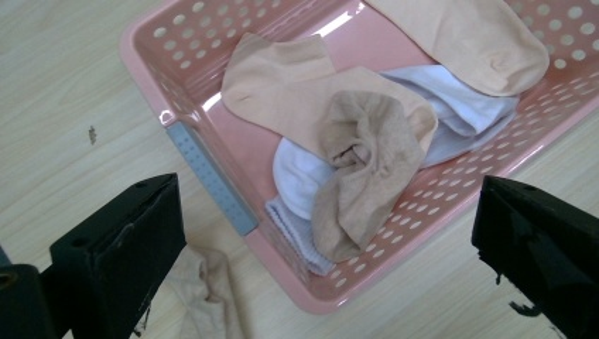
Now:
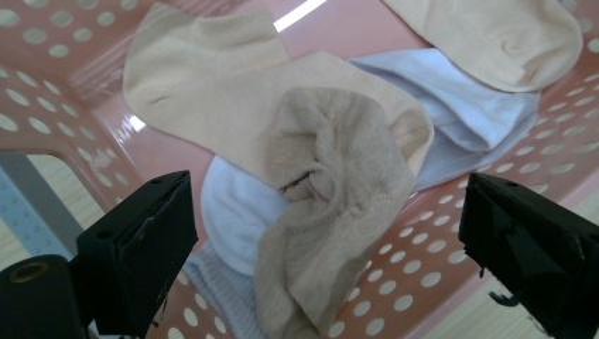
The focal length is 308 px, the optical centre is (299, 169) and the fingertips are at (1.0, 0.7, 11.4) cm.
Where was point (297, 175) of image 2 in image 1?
[344, 148]
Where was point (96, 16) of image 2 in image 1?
[212, 42]
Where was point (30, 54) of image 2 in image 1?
[171, 67]
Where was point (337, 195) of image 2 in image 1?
[372, 160]
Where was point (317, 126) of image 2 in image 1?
[357, 116]
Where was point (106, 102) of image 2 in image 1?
[208, 99]
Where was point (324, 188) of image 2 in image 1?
[363, 155]
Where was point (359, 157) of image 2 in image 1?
[386, 135]
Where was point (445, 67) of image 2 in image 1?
[448, 78]
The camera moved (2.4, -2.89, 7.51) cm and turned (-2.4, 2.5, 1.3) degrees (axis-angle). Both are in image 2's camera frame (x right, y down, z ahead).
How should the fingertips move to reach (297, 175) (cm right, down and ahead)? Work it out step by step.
Same point in image 1: (344, 148)
Lens distortion: small
Without the rotation = (344, 148) rotated by (2.4, -2.5, -1.3) degrees = (330, 134)
Parallax in y = 134 - 175 = -41 px
Pixels from centre = 134 - 169 = -35 px
Depth = (focal length * move down - pixels from centre * move ahead) / parallax = (308 * (-2.89) - (-35) * 7.51) / (-41) = (-890.12 - (-262.85)) / (-41) = -627.27 / (-41) = 15.3 cm
Right of the camera = (x - centre x) * depth / focal length = (297 - 299) * 15.3 / 308 = -0.1 cm
Down from the camera = (y - centre y) * depth / focal length = (175 - 169) * 15.3 / 308 = 0.3 cm
Offset = (right, down, depth) - fingertips = (-0.1, 0.3, 15.3) - (1.0, 0.7, 11.4) = (-1.1, -0.4, 3.9) cm
Between the fingers? no
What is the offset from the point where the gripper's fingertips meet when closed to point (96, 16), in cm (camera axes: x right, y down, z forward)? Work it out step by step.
Same point in image 1: (212, 42)
Lens distortion: small
Without the rotation = (212, 42) rotated by (2.4, -2.5, -1.3) degrees = (192, 27)
Parallax in x = 192 - 96 = 96 px
Pixels from centre = 192 - 299 = -107 px
Depth = (focal length * move right - pixels from centre * move ahead) / parallax = (308 * 2.4 - (-107) * 7.51) / 96 = (739.2 - (-803.57)) / 96 = 1542.77 / 96 = 16.1 cm
Right of the camera ~ -10.8 cm
Down from the camera ~ -8.2 cm
Offset = (right, down, depth) - fingertips = (-10.8, -8.2, 16.1) - (1.0, 0.7, 11.4) = (-11.8, -8.9, 4.7) cm
Between the fingers? no
